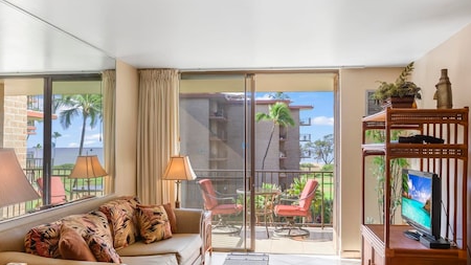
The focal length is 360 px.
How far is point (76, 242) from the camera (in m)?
2.393
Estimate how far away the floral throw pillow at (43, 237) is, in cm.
247.7
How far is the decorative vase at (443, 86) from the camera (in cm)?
285.9
